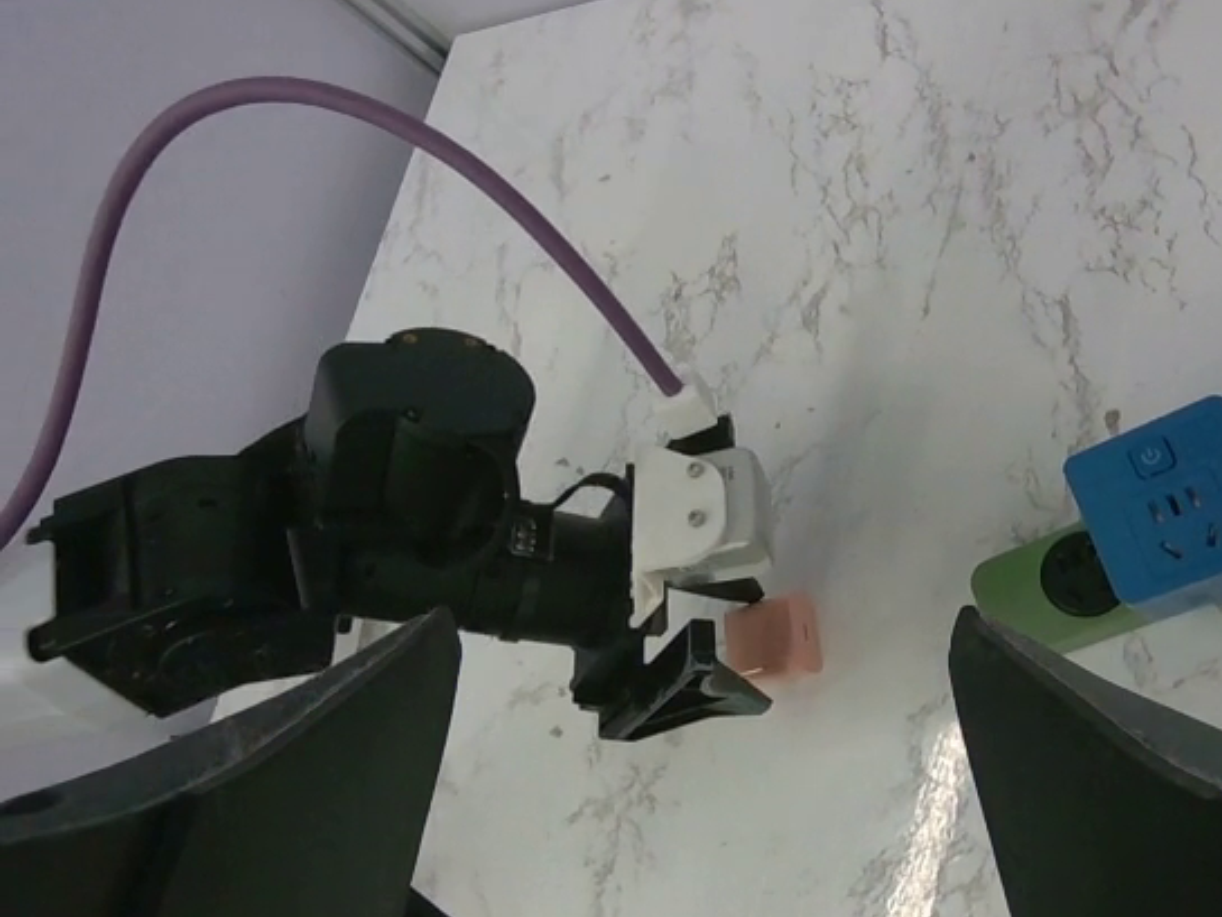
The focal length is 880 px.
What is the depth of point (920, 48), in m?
0.529
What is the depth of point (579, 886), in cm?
51.6
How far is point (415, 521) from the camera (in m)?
0.307
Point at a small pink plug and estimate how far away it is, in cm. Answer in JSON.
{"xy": [774, 644], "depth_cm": 45.0}
